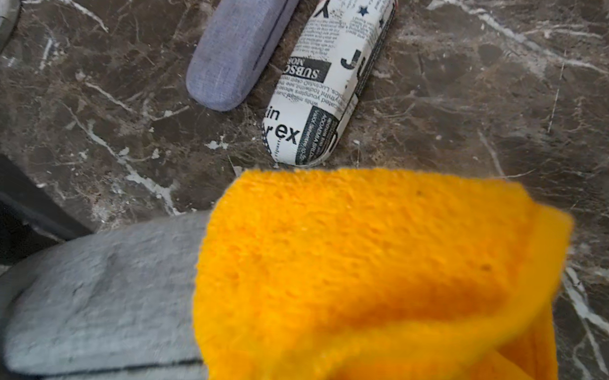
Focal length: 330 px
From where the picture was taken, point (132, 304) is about 12.3 centimetres away.
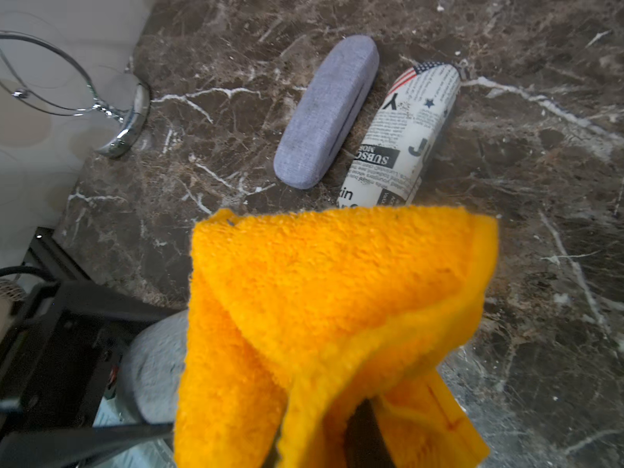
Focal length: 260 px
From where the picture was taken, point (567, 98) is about 19.7 centimetres away.
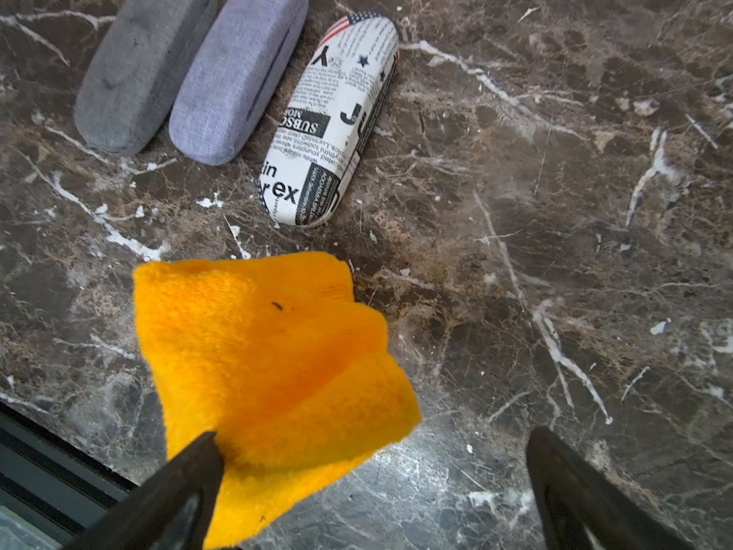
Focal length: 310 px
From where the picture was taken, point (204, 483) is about 8.1 centimetres away.
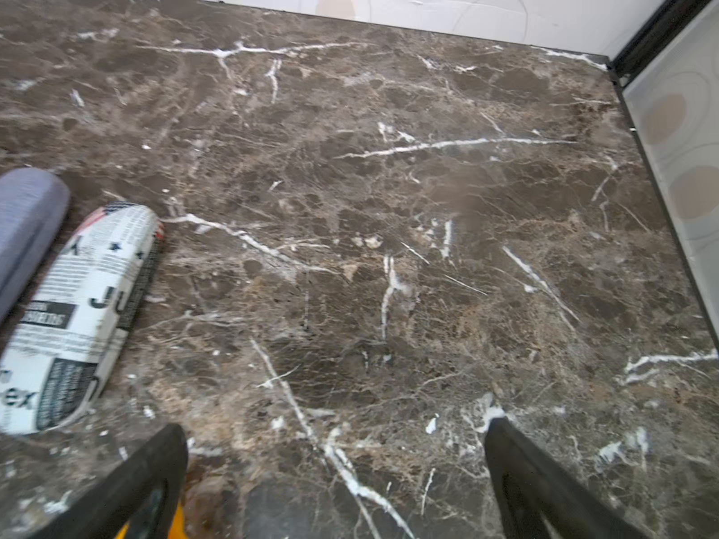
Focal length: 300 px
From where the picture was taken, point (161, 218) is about 25.9 centimetres away.
